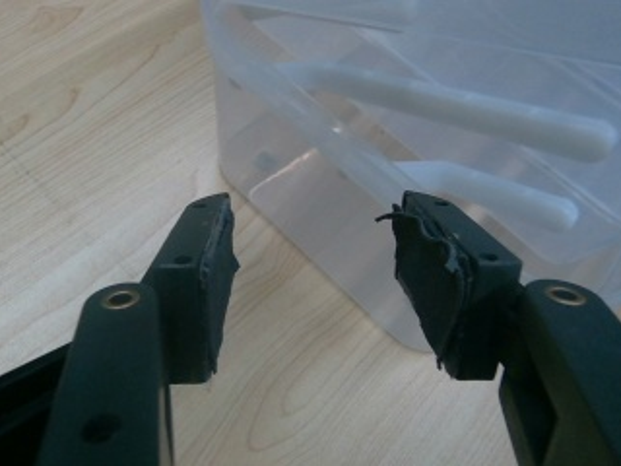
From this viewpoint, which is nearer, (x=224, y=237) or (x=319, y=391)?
(x=224, y=237)

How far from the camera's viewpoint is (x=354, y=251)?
0.784 ft

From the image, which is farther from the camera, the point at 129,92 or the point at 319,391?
the point at 129,92

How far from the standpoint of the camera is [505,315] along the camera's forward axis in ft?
0.264

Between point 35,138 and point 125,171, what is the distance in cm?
5.7

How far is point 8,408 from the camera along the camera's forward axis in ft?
0.202

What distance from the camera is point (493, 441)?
0.208 m

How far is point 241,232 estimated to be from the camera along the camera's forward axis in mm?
232

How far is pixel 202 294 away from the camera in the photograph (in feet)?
0.255

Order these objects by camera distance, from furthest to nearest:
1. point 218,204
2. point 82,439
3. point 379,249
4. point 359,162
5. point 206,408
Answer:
1. point 379,249
2. point 206,408
3. point 359,162
4. point 218,204
5. point 82,439

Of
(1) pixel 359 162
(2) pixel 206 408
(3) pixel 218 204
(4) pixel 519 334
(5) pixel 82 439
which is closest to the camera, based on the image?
(5) pixel 82 439

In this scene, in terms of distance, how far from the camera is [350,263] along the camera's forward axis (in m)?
0.235

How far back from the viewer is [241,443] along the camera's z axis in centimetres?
18.7

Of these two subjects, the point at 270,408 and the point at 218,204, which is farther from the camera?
the point at 270,408

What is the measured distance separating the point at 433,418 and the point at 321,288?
0.274ft

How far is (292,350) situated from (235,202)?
0.289ft

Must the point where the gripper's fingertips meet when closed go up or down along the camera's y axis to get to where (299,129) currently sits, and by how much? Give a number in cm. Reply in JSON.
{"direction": "up", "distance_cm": 3.9}

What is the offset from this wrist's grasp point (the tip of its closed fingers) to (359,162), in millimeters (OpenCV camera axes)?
(13, -26, 30)

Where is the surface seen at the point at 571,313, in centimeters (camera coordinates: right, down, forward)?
(4.2, 1.3, 7.0)

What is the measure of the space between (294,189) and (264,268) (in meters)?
0.053

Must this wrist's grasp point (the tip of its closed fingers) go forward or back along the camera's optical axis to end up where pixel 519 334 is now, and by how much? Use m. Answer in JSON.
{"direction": "back", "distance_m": 0.035}

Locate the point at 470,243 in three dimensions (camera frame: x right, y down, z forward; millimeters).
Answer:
(32, 2, 85)

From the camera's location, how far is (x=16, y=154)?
0.747 feet

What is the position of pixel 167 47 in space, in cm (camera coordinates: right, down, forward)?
(-9.8, -12.7, 28.2)

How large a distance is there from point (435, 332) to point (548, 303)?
0.023 meters

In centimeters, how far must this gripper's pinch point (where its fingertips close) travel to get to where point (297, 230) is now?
12.6

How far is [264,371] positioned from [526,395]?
148mm
